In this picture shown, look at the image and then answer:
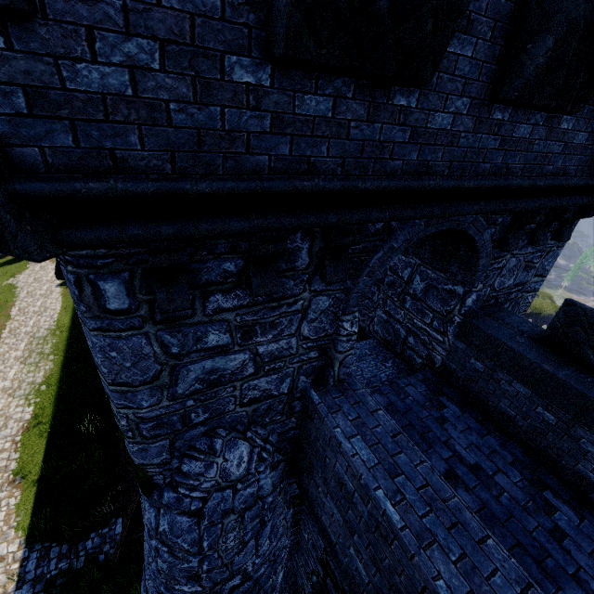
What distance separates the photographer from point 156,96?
192 cm

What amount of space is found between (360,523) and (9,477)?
16.8m

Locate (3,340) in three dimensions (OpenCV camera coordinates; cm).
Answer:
(-1994, 293, 2016)

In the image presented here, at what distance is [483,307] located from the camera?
21.5 ft

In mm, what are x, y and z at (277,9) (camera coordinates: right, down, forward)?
(-124, -1784, 1845)

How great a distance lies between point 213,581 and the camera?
5102 mm

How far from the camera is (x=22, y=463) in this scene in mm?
13555

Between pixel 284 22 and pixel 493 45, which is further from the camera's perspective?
pixel 493 45

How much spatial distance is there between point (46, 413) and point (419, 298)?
19.4m

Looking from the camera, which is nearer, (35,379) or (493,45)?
(493,45)

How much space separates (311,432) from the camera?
16.9 feet

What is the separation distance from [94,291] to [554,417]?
6.98 m

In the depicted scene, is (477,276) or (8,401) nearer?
(477,276)

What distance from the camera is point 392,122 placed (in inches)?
110

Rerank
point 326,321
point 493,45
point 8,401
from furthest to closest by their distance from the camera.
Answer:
1. point 8,401
2. point 326,321
3. point 493,45

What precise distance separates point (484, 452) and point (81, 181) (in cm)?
696

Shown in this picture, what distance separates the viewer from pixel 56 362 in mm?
18891

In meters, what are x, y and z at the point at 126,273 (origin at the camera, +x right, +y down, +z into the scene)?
(-1.63, -0.23, 2.85)

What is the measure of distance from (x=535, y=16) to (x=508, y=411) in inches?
233

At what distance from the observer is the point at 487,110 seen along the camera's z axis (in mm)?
3254

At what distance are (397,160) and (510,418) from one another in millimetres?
5488

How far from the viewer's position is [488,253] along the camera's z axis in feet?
18.0

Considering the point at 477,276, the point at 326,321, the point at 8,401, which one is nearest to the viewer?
the point at 326,321
